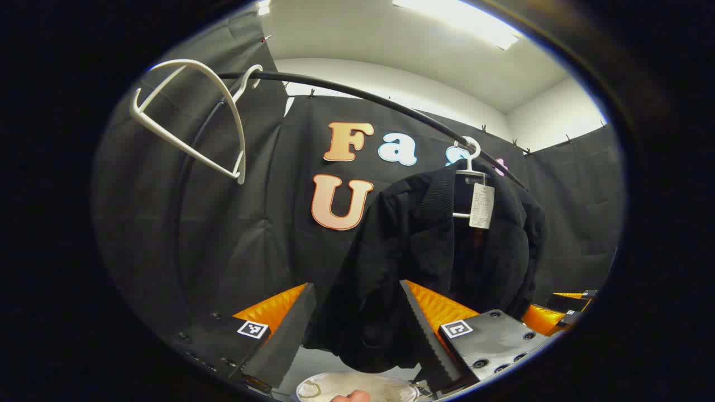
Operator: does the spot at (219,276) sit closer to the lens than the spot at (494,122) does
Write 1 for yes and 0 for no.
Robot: 1
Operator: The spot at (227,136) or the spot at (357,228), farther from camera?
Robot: The spot at (357,228) is farther.
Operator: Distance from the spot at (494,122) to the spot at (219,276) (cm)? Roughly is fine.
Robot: Approximately 268 cm.
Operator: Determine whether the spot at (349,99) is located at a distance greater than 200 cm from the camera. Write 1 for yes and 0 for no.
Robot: 0
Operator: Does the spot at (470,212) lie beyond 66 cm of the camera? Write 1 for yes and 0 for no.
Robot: 0
